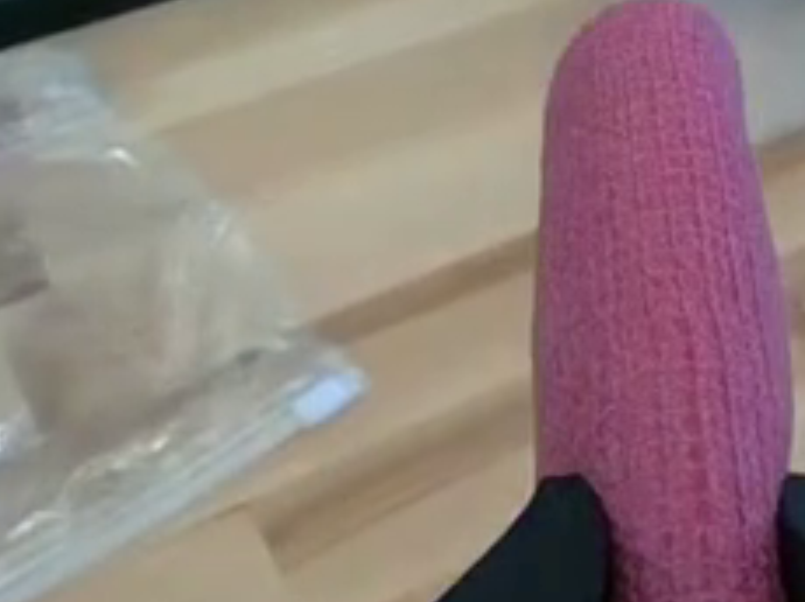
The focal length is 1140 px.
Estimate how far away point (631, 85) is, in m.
0.135
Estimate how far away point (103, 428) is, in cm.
32.4
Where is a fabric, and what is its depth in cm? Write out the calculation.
Location: (659, 327)
Opposite edges: (539, 445), (790, 432)
Span in pixels = √((790 - 539)² + (445 - 432)²) = 251 px
Real span ≈ 2.4 cm
Depth = focal length · real span / span in pixels = 1140 · 2.4 / 251 = 10.9 cm
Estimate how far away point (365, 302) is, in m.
0.361
